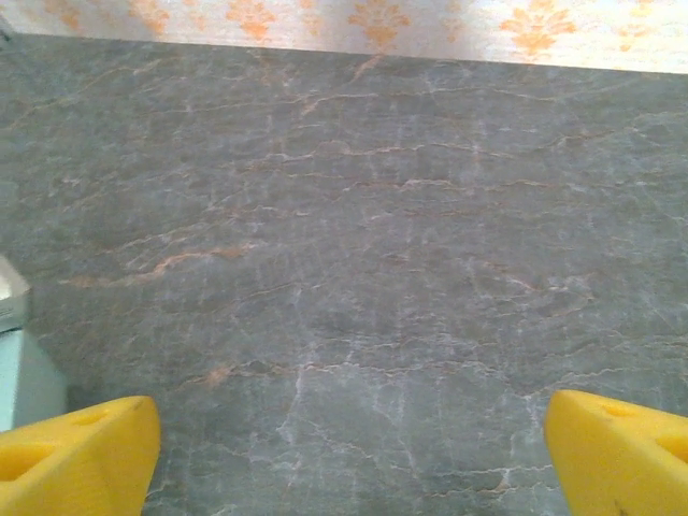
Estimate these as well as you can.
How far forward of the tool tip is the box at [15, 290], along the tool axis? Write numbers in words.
Five inches
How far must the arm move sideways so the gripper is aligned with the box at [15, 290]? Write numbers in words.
Seven inches left
